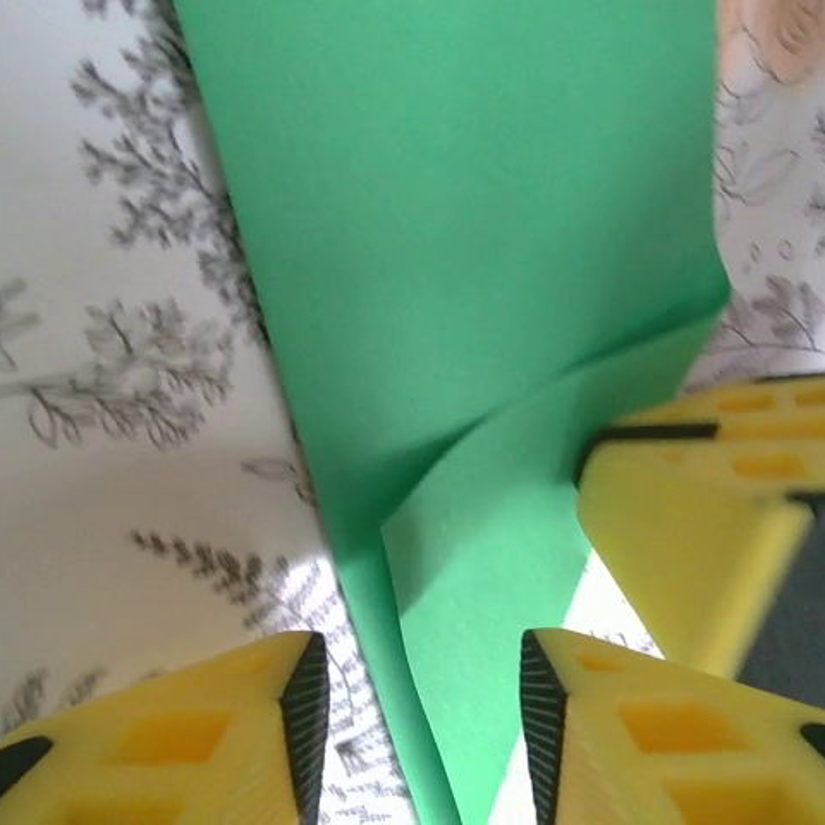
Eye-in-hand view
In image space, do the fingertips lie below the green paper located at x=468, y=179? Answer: yes
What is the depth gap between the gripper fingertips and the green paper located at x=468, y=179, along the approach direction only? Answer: 1.2 in
